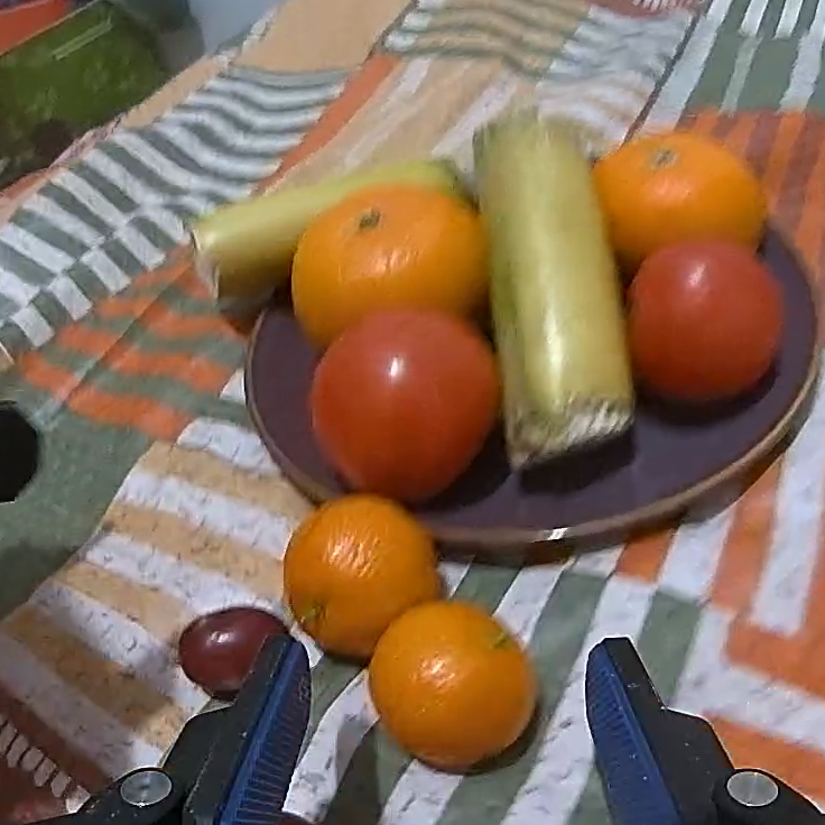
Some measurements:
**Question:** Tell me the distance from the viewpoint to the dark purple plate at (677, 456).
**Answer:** The depth is 18cm.

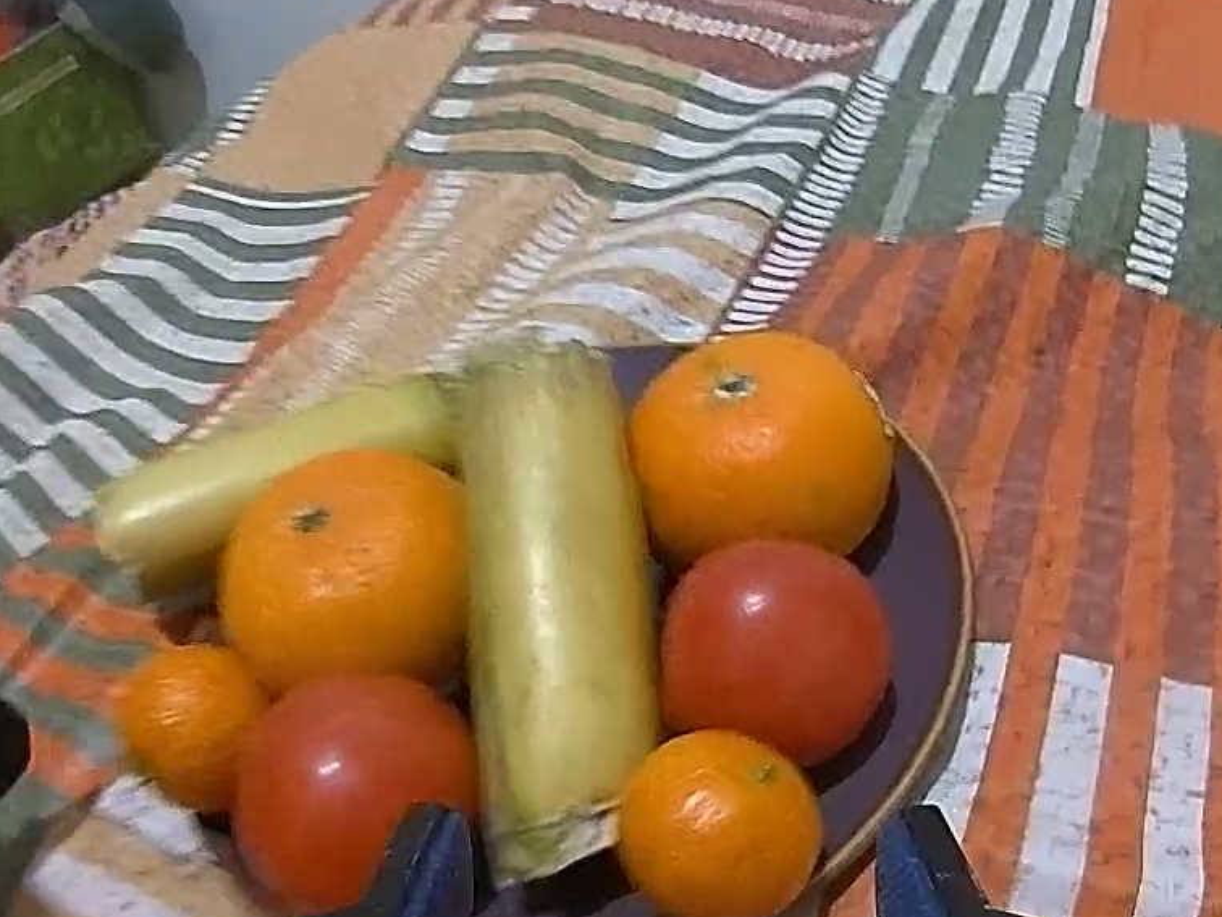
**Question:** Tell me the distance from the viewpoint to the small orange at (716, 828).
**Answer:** The depth is 16cm.

